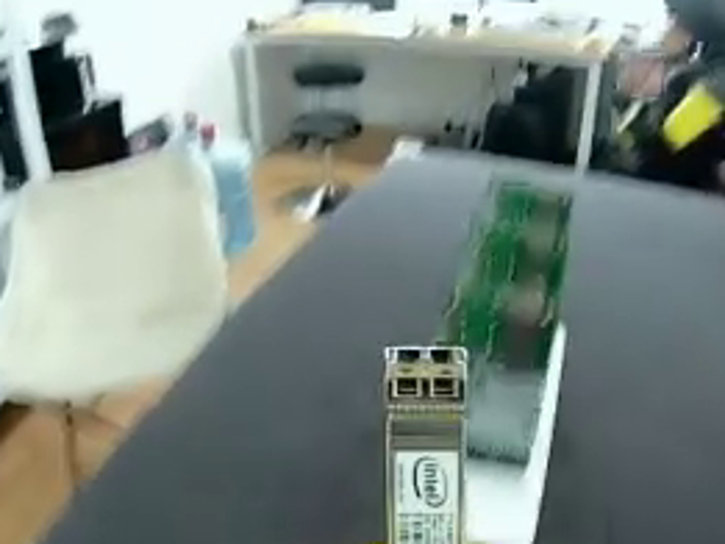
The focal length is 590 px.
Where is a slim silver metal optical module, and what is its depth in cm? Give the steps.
Pixel: (426, 376)
Endpoints: (387, 494), (462, 494)
Apparent size = 462 - 387 = 75 px
Physical size: about 1.4 cm
Distance = focal length * physical size / apparent size = 590 * 1.4 / 75 = 11.0 cm
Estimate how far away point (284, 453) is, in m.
0.398
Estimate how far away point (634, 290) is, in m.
0.582
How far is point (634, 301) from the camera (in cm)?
56.8
